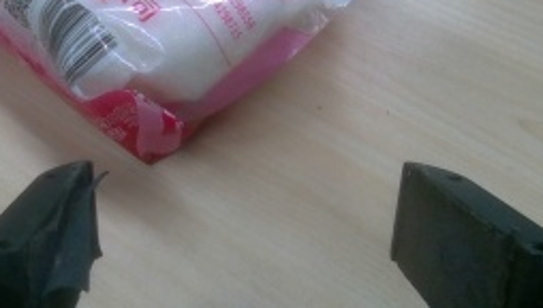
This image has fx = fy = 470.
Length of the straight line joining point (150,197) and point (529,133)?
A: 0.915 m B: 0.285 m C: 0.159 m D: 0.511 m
C
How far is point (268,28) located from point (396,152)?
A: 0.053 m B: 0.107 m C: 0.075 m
C
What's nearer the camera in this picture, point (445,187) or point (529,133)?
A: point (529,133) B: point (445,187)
B
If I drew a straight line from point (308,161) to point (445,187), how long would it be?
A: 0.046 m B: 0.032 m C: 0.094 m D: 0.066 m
C
